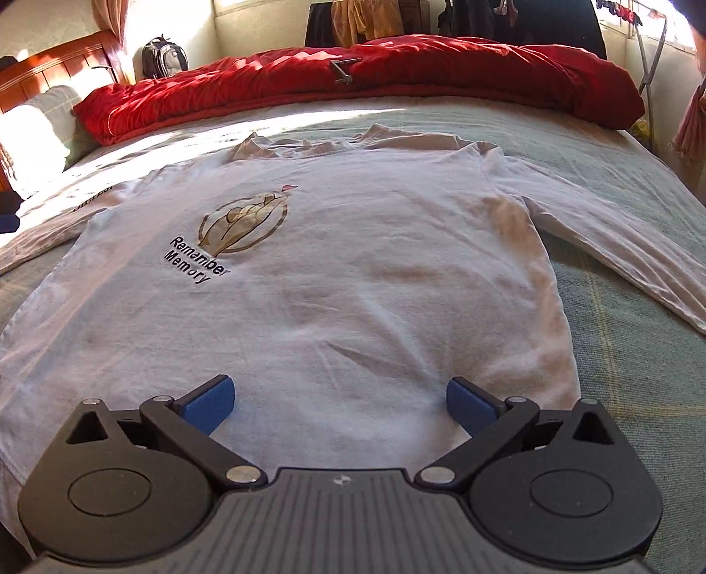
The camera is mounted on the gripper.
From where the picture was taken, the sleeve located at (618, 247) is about 0.19 metres away.
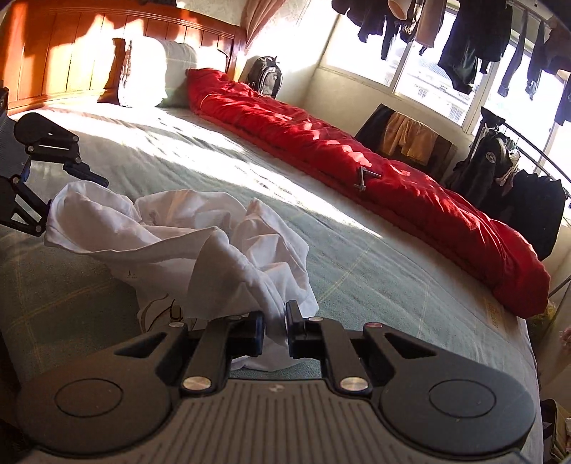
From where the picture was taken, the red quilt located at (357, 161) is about 0.86 metres away.
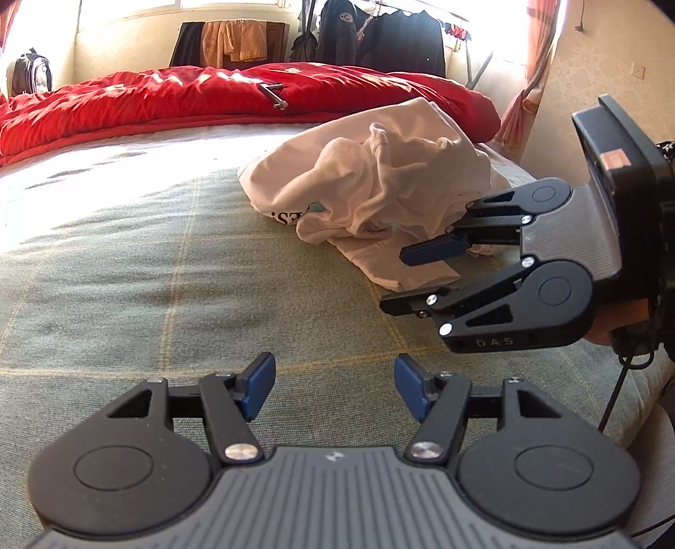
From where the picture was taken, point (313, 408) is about 0.17 metres away.
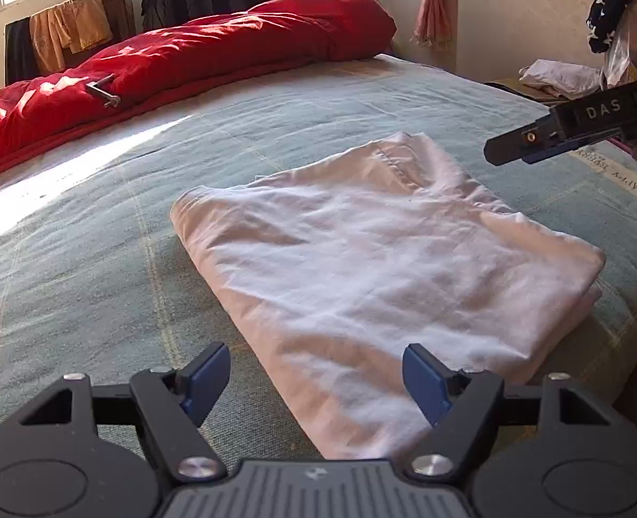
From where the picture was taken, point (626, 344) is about 0.23 metres away.
